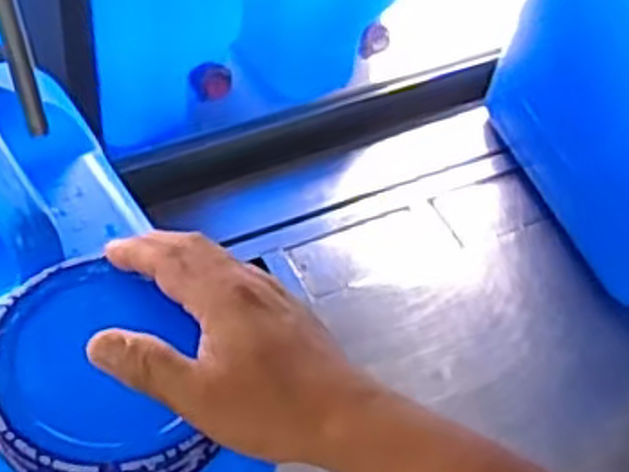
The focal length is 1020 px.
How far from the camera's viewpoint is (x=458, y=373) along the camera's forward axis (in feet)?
3.175

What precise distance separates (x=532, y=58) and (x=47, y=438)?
2.339 ft

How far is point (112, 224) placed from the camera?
59.9cm

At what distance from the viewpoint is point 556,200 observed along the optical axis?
1.057 meters

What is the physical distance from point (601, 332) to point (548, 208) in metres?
0.147

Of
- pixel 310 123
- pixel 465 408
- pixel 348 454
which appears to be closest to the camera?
pixel 348 454

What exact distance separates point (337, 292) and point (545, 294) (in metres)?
0.209

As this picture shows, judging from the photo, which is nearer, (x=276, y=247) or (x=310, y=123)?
(x=276, y=247)

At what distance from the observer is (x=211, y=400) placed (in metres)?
0.429

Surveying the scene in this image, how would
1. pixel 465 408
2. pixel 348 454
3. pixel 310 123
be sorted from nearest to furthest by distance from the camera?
1. pixel 348 454
2. pixel 465 408
3. pixel 310 123

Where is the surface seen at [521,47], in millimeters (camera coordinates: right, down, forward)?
(206, -188, 1040)

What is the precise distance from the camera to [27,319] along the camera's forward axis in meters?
0.480

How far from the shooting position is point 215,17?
102.9cm

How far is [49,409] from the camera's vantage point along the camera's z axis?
0.453 m

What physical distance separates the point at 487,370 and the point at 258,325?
57.6cm

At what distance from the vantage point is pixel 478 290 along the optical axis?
1.011 m

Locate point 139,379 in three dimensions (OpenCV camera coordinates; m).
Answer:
(-0.074, 0.061, 0.431)

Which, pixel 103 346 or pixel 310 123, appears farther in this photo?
pixel 310 123

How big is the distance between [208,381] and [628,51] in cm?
59.3

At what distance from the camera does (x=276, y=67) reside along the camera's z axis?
1.109m

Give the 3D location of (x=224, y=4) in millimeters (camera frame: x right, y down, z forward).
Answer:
(-91, -231, 1024)

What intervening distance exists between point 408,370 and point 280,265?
0.537ft

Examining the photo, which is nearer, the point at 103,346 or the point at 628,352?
the point at 103,346
